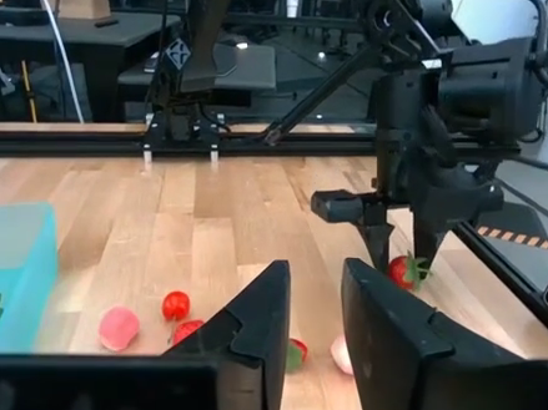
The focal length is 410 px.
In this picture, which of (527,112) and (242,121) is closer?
(527,112)

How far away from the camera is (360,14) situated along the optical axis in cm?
36.5

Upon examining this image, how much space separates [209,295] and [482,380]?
0.356m

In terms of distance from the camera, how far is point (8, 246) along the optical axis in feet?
1.265

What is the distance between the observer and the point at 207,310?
366mm

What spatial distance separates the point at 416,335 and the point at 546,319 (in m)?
0.404

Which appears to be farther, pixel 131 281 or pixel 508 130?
pixel 131 281

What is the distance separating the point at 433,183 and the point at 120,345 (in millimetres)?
286

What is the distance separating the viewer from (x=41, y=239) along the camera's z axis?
1.144ft

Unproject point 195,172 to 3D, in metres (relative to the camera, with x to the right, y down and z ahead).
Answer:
(-0.122, -0.050, 0.628)

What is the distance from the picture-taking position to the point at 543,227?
2.223 meters

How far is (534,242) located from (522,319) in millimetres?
2029

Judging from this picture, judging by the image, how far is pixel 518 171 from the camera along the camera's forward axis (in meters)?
2.994

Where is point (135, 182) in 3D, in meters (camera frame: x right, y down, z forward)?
(-0.200, -0.032, 0.585)

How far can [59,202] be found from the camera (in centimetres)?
52.5

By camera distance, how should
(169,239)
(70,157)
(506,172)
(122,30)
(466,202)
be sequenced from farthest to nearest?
1. (506,172)
2. (122,30)
3. (70,157)
4. (169,239)
5. (466,202)

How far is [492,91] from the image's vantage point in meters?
0.305

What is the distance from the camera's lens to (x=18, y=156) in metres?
0.642

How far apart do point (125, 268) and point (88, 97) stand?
675 millimetres

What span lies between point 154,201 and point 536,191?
2878 mm

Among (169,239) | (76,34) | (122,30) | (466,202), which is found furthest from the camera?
(122,30)

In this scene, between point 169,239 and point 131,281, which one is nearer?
point 131,281

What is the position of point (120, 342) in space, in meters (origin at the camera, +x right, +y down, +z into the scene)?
(-0.119, 0.107, 0.314)
